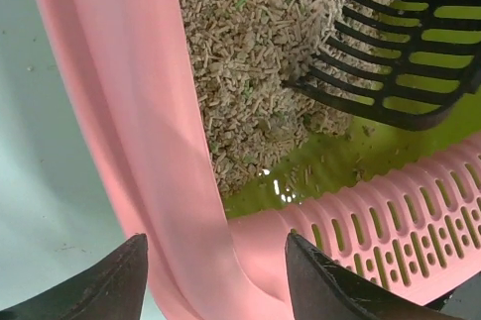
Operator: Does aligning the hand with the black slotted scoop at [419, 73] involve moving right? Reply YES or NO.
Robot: YES
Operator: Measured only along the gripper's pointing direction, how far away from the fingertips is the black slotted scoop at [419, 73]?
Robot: 0.105 metres
